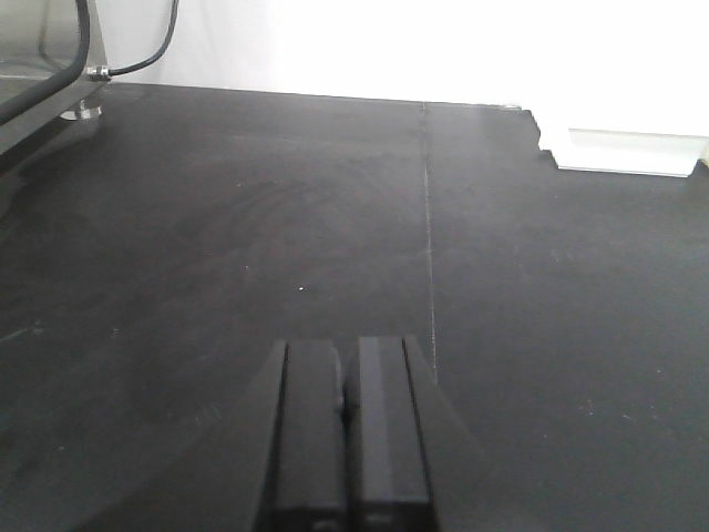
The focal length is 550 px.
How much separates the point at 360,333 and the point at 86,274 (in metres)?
0.205

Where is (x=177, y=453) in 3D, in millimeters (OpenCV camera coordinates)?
(-82, 105, 272)

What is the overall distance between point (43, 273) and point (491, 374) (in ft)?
1.041

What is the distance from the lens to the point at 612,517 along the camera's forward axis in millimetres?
251

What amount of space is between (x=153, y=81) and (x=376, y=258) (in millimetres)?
530

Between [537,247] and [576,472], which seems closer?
[576,472]

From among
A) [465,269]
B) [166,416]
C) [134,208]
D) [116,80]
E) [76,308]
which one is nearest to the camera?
[166,416]

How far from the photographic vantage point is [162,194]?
503mm

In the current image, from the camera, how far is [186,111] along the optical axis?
2.261 ft

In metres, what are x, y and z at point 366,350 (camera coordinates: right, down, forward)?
(0.004, 0.021, 0.105)

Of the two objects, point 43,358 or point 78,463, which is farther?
point 43,358

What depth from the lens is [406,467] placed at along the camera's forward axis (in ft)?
0.248

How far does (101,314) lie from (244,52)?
0.507 m

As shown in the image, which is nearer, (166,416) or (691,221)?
(166,416)

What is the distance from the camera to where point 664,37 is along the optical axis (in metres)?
0.682

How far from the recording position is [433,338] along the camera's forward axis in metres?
0.348

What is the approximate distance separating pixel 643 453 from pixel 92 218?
0.428 meters

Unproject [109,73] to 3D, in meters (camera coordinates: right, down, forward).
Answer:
(-0.282, -0.204, 0.661)

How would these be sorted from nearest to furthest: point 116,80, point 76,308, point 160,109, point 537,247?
point 76,308 < point 537,247 < point 160,109 < point 116,80

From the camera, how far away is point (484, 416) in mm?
297

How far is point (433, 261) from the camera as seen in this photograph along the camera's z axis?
42.3cm

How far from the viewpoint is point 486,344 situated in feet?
1.132

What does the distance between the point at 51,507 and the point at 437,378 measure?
0.204 meters
